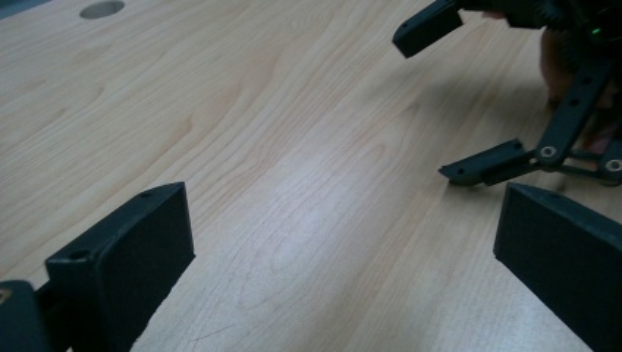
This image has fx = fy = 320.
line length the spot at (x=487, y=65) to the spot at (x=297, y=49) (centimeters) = 15.9
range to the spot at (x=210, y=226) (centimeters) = 17.2
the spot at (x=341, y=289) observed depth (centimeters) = 14.6
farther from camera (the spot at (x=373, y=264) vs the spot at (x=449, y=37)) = spot at (x=449, y=37)
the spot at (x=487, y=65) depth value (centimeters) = 25.2
